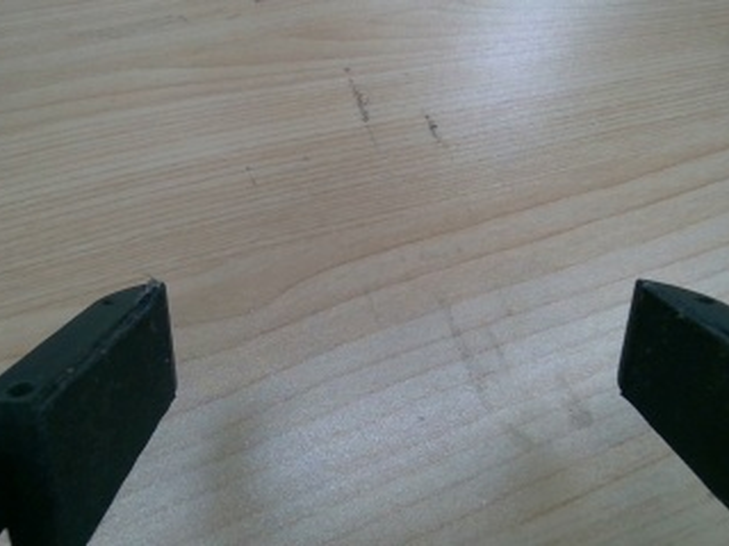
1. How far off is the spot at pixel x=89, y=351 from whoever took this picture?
6.6 cm.
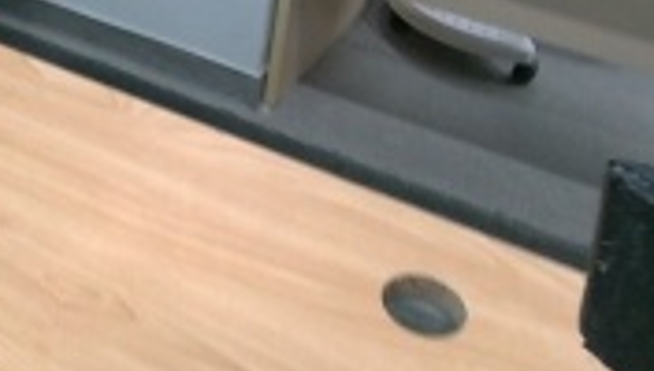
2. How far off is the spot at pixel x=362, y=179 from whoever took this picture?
160.3 cm.
